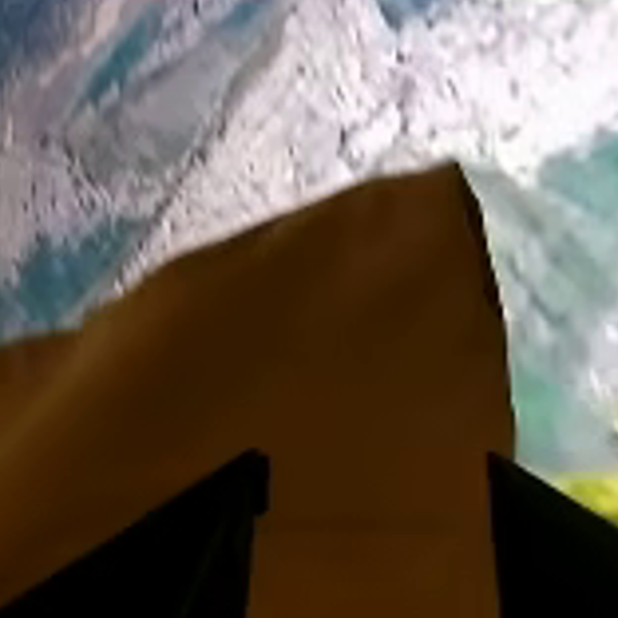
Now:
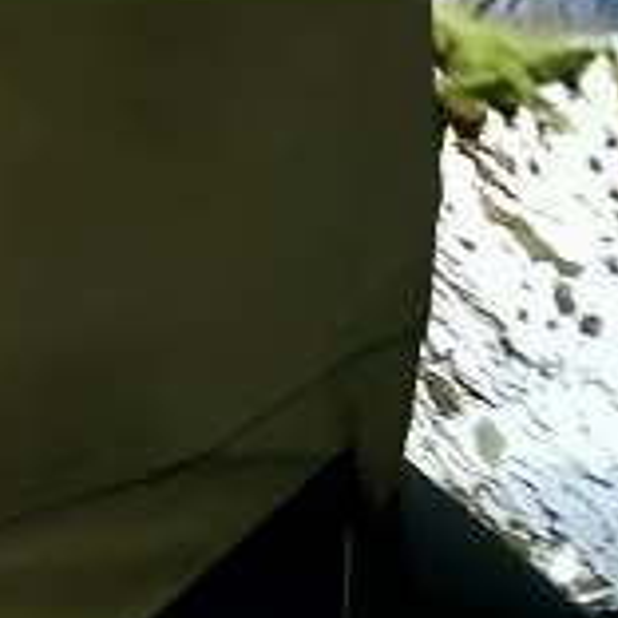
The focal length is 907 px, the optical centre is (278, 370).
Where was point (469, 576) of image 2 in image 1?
on the gripper
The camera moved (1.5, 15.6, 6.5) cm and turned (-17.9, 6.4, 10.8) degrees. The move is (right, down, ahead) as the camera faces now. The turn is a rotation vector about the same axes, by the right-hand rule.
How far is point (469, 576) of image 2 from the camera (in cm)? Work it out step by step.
Same point in image 1: it moves with the camera, so can't triangulate
Depth by eye ~ 11.6 cm
